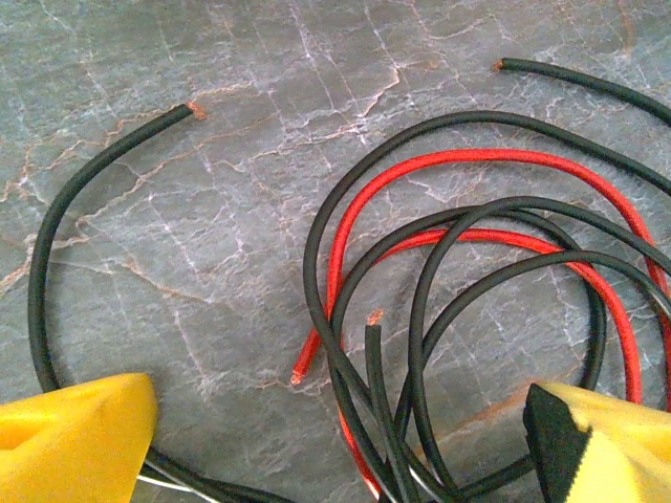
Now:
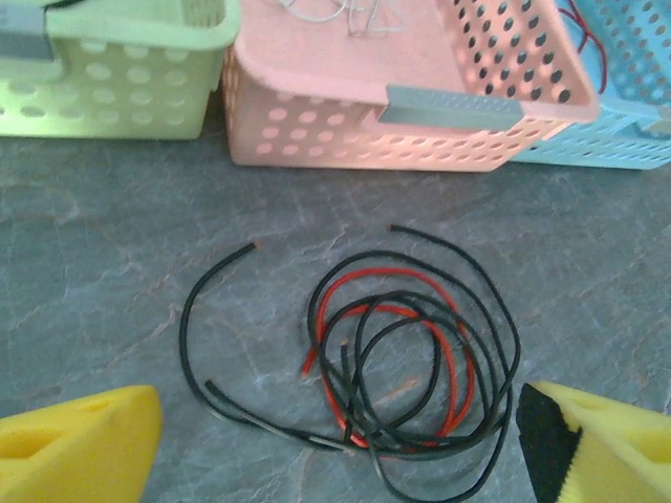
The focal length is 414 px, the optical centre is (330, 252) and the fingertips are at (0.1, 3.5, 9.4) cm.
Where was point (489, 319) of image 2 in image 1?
out of view
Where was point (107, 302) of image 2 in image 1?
out of view
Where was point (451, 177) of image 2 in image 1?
out of view
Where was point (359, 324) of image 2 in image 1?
[423, 270]
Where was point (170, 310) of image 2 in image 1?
[28, 247]
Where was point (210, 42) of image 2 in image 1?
out of view
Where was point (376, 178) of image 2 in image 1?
out of view
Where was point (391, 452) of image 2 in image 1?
out of view
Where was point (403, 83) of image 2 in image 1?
out of view
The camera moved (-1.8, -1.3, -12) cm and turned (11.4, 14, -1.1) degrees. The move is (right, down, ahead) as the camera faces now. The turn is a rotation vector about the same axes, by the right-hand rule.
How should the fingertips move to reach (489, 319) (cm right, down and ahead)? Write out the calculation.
Same point in image 1: out of view, so can't triangulate
Estimated depth ≈ 25.5 cm
Right of the camera = (x - centre x) · depth / focal length = (489 - 330) · 25.5 / 414 = 9.8 cm
Down from the camera = (y - centre y) · depth / focal length = (319 - 252) · 25.5 / 414 = 4.1 cm
Offset = (right, down, depth) - fingertips = (9.8, 4.1, 25.5) - (0.1, 3.5, 9.4) = (9.7, 0.6, 16.1) cm
Between the fingers? no
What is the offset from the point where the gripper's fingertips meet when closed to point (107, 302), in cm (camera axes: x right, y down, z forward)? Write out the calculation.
Same point in image 1: out of view, so can't triangulate
Estimated depth ≈ 18.8 cm
Right of the camera = (x - centre x) · depth / focal length = (107 - 330) · 18.8 / 414 = -10.1 cm
Down from the camera = (y - centre y) · depth / focal length = (302 - 252) · 18.8 / 414 = 2.3 cm
Offset = (right, down, depth) - fingertips = (-10.1, 2.3, 18.8) - (0.1, 3.5, 9.4) = (-10.2, -1.2, 9.4) cm
Between the fingers? no
